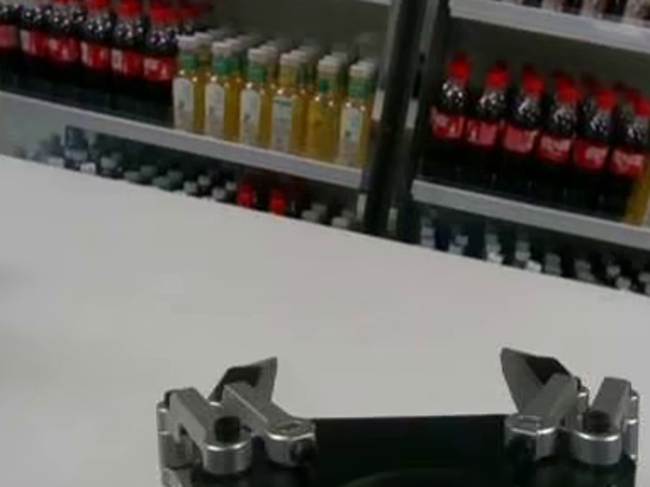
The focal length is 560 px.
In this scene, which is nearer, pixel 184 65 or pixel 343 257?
pixel 343 257

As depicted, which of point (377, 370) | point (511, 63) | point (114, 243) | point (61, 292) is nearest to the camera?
point (377, 370)

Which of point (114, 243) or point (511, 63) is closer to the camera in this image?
point (114, 243)

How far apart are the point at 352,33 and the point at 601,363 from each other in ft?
3.61

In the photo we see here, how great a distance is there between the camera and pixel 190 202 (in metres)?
0.69

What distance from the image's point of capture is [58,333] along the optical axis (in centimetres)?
42.8

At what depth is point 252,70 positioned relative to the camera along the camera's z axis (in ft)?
3.84

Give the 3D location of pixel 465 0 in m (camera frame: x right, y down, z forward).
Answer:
(0.251, -0.430, 0.977)

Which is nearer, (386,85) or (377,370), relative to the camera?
(377,370)

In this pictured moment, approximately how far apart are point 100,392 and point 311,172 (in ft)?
2.75

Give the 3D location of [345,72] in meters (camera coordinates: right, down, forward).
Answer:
(0.045, -0.356, 1.172)

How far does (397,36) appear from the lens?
0.97 meters

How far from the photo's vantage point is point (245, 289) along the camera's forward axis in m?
0.52

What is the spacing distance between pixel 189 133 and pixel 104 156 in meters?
0.33

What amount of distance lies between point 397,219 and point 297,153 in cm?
26.4

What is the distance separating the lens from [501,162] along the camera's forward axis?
1.11 meters

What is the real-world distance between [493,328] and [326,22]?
42.18 inches

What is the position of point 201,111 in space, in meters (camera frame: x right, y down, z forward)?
(-0.258, -0.280, 1.224)

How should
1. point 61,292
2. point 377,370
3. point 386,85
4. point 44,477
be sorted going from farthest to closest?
point 386,85 → point 61,292 → point 377,370 → point 44,477

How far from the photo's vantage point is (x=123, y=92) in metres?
1.26

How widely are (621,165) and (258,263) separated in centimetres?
81.6

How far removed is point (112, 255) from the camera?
0.55 metres

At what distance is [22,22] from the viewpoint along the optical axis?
4.110ft
